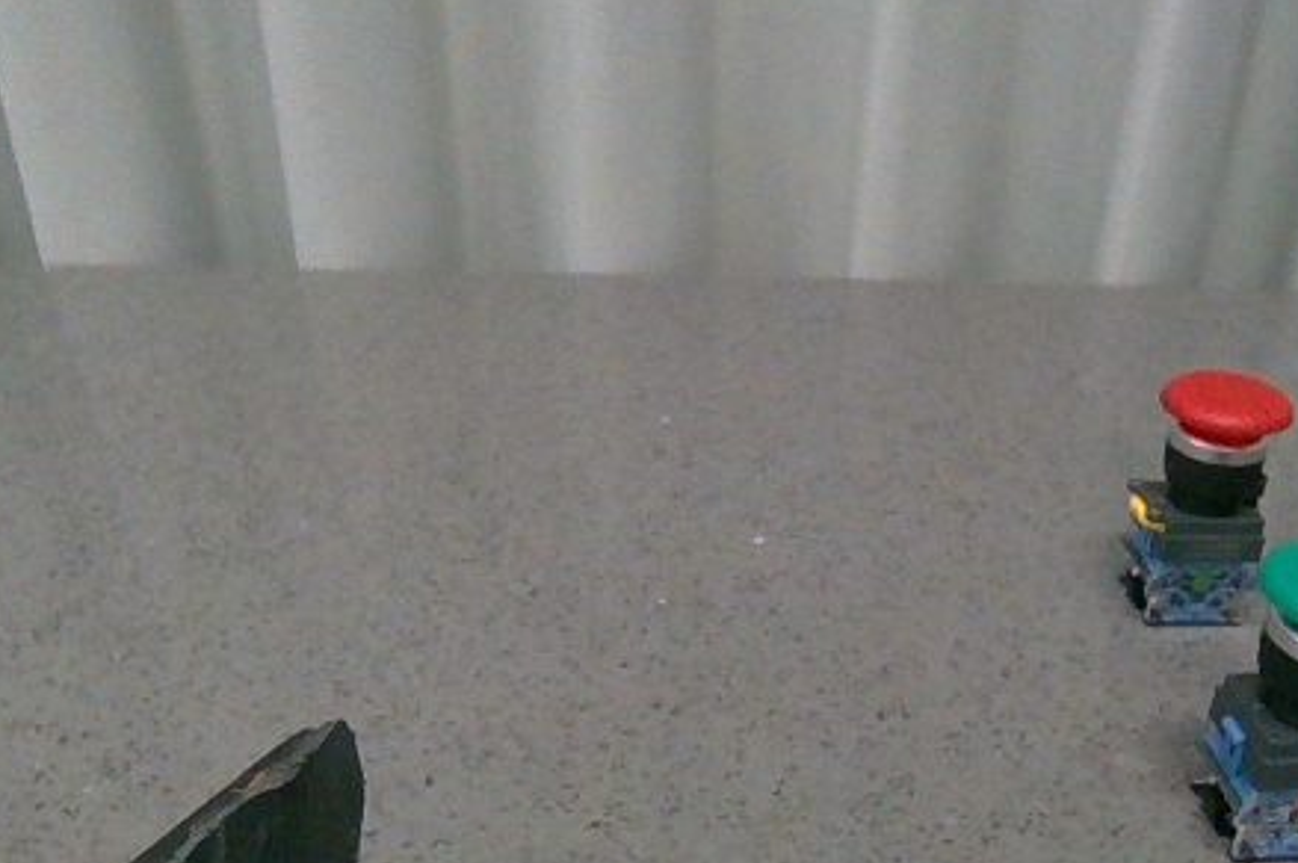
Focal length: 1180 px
Query: In a per-half count of items, which half's total, left or right, does the red button at (1225, 409) not add to?
Result: left
Query: Could the gripper sweep through the whole left half of the photo and hit the red button at (1225, 409)?
Result: no
